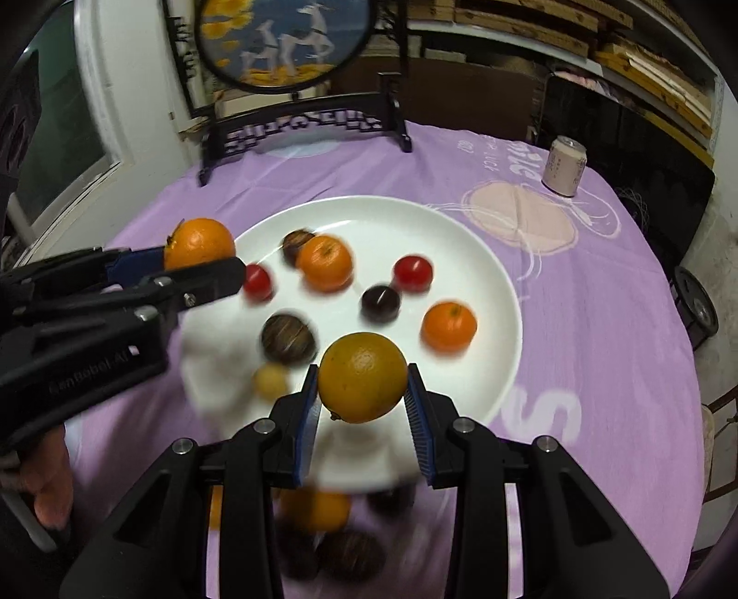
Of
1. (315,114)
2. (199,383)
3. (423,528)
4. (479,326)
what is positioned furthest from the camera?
(315,114)

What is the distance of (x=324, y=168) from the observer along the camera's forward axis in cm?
40.5

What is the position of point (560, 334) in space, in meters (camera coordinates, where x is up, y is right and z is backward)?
(-0.029, 0.170, -0.204)

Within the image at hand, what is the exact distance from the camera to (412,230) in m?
0.265

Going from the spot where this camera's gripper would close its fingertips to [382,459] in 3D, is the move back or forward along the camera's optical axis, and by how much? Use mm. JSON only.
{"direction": "forward", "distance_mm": 20}

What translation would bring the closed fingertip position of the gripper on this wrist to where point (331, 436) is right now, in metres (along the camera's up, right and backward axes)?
(-0.049, -0.022, -0.036)

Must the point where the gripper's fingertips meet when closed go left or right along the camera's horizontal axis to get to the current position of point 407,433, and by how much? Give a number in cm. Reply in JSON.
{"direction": "right", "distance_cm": 2.5}

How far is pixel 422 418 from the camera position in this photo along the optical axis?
8.7 centimetres

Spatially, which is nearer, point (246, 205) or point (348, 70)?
point (246, 205)

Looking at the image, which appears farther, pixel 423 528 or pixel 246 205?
pixel 246 205

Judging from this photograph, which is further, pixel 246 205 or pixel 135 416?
pixel 246 205

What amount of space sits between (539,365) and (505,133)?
1060mm

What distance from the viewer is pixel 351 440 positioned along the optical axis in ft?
0.533

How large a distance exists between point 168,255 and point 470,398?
0.189m

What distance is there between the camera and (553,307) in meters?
0.222

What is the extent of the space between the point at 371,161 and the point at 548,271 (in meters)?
0.311

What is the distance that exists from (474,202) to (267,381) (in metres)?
0.315

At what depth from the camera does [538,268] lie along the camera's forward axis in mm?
253

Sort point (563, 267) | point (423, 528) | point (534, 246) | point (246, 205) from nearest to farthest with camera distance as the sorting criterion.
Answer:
1. point (423, 528)
2. point (563, 267)
3. point (534, 246)
4. point (246, 205)

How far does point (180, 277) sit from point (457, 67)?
45.46 inches

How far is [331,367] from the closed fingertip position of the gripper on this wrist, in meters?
0.030

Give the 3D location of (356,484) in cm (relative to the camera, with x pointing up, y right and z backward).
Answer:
(-9.4, -0.5, -12.3)

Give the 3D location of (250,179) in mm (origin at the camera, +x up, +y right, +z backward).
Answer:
(195, -184, -398)

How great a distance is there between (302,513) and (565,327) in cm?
24.7

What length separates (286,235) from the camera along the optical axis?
10.56 inches

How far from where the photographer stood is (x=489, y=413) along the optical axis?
0.465 ft

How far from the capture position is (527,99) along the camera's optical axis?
0.732 meters
